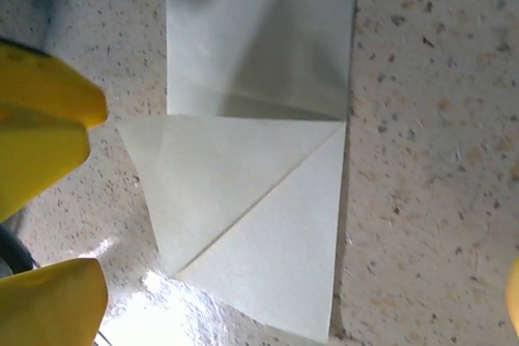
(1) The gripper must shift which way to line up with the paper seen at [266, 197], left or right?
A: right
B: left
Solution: B: left
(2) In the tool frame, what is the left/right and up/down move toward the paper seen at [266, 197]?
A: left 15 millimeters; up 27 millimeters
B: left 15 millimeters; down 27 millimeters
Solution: B: left 15 millimeters; down 27 millimeters
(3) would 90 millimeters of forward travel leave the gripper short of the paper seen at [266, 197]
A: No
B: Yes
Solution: A: No
